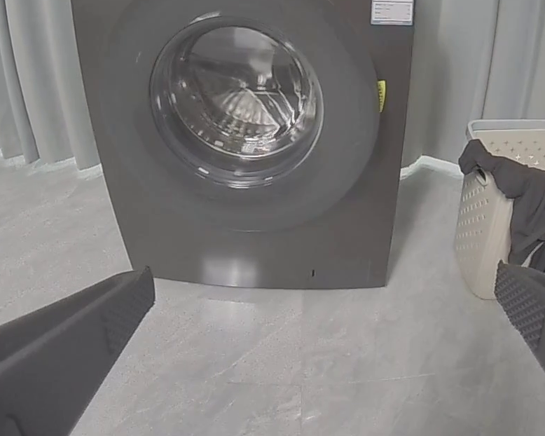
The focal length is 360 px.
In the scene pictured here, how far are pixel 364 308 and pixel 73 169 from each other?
115.1cm

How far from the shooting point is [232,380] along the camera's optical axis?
71.8 cm

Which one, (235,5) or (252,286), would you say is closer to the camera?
(235,5)

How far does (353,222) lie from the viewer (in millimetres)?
725

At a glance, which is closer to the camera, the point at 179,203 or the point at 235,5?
the point at 235,5

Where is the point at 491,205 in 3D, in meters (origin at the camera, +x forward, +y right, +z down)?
(0.652, 0.422, -0.001)

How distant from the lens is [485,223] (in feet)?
2.28

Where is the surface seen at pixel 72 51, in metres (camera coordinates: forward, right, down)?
(1.085, -0.703, -0.514)

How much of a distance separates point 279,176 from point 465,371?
525 mm

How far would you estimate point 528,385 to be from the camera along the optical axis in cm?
61.2

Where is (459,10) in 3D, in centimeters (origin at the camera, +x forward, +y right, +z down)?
(91.8, 59.0, -62.0)

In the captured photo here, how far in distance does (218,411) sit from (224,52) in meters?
0.64

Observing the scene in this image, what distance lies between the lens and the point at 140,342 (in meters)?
0.79

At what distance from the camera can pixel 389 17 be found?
1.557ft

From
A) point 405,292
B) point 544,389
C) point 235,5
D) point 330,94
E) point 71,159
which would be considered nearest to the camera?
point 235,5

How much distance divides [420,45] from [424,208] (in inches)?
19.96

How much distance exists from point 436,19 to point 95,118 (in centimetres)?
100.5

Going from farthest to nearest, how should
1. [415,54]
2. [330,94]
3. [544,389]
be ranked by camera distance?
[415,54]
[544,389]
[330,94]

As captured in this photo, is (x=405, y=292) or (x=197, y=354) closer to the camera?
(x=197, y=354)

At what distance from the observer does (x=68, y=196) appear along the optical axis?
1208mm

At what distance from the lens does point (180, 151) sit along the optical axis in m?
0.68

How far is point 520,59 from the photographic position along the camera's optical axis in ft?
3.15

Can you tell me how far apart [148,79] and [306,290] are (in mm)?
575
